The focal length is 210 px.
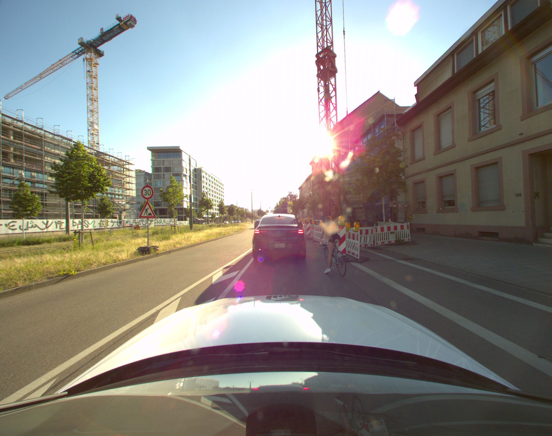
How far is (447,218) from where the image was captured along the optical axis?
12102 millimetres

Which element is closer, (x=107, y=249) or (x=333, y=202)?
(x=107, y=249)

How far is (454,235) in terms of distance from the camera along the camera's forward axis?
1160cm

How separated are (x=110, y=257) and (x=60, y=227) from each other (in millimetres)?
44685

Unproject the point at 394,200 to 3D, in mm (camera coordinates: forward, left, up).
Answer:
(17936, -9980, 1402)

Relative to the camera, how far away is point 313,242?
13126mm

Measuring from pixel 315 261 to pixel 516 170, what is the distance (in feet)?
30.7

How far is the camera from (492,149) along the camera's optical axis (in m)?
9.49

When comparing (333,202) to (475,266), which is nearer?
(475,266)

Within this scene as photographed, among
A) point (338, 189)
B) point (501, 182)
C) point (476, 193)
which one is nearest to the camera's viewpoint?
point (501, 182)

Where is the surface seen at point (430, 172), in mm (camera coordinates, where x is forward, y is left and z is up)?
(13209, -9641, 2799)

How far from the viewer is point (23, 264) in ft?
24.0

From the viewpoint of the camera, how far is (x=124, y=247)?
32.3ft

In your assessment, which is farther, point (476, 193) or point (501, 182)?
point (476, 193)

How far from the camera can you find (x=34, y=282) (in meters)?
4.64

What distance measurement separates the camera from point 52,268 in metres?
6.01

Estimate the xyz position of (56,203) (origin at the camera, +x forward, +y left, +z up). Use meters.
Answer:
(41.65, 45.09, 2.62)

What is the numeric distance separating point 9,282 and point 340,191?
15.4m

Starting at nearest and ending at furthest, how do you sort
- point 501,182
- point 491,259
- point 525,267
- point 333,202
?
point 525,267 < point 491,259 < point 501,182 < point 333,202

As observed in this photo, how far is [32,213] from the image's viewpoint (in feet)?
70.7

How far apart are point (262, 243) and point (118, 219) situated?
58431 millimetres

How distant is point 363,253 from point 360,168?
558 centimetres

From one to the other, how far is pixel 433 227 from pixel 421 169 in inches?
155
